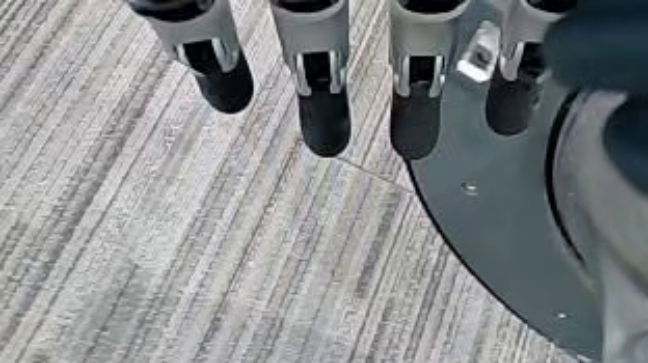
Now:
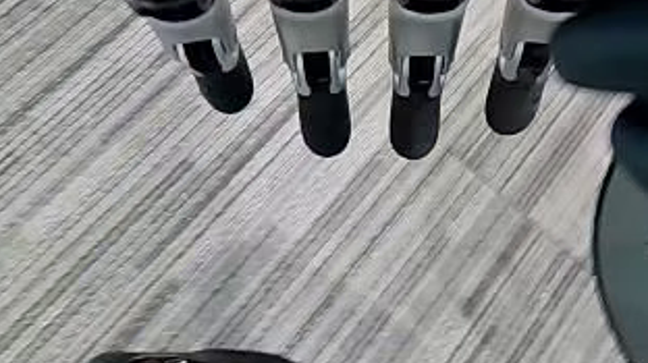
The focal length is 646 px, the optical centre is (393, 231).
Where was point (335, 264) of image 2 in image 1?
[212, 284]
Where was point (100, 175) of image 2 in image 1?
out of view
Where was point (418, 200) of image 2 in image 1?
[281, 196]
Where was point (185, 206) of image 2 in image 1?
[31, 271]
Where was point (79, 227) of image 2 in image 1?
out of view
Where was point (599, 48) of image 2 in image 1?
on the gripper
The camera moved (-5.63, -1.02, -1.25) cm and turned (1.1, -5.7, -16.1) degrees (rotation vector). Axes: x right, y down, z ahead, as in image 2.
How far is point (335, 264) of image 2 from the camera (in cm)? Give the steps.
Same point in image 1: (212, 284)
Lens distortion: small
Corrected for the turn = (212, 284) rotated by (-1.1, 5.7, 16.1) degrees = (270, 253)
Parallax in x = 270 - 335 = -65 px
Pixels from centre = 270 - 393 = -123 px
Depth = (focal length · move right - pixels from centre · move ahead) / parallax = (646 · (-5.63) - (-123) · (-1.25)) / (-65) = (-3636.98 - 153.75) / (-65) = -3790.73 / (-65) = 58.3 cm
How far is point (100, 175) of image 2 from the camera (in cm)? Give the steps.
Same point in image 1: out of view, so can't triangulate
Estimated depth ≈ 54.4 cm
